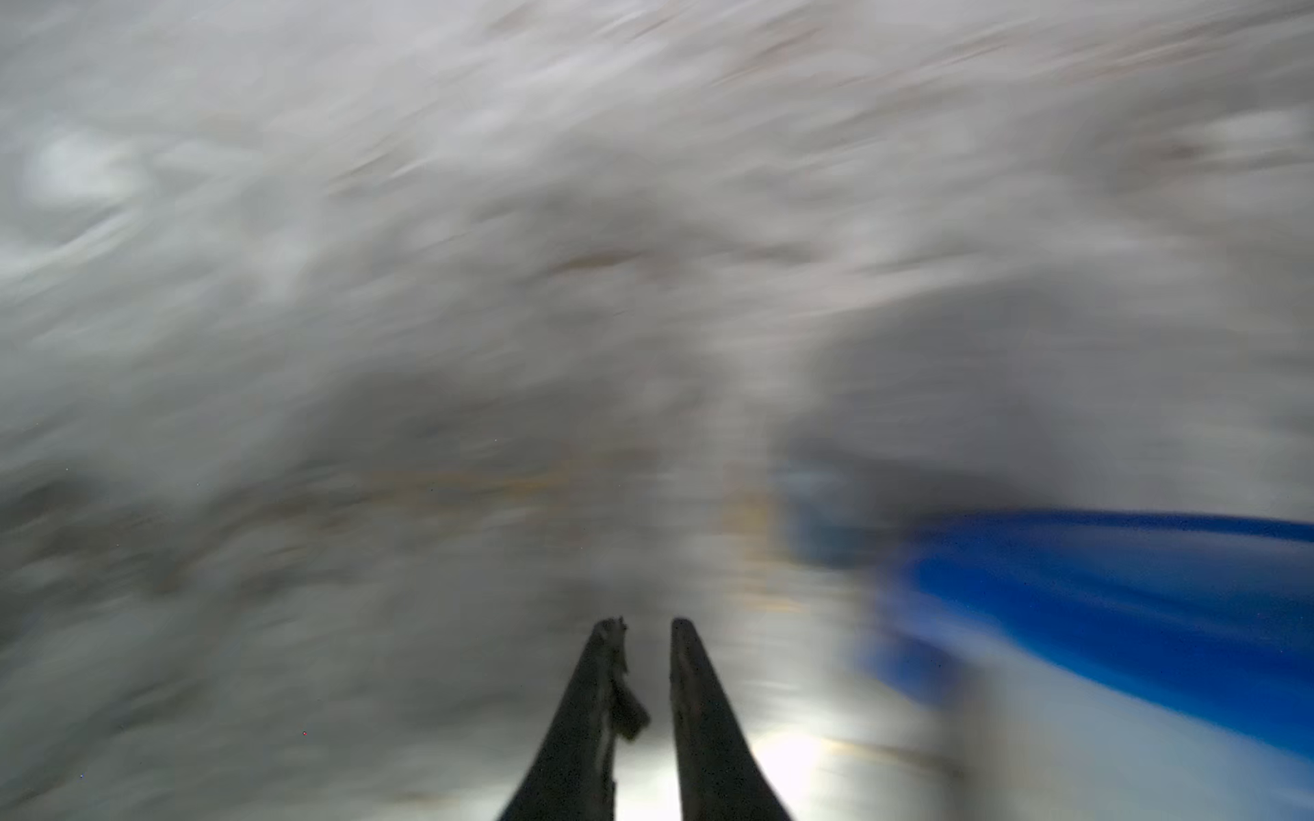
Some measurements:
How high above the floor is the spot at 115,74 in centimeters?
0.0 cm

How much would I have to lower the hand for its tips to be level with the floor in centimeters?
2.4 cm

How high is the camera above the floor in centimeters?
12.7 cm

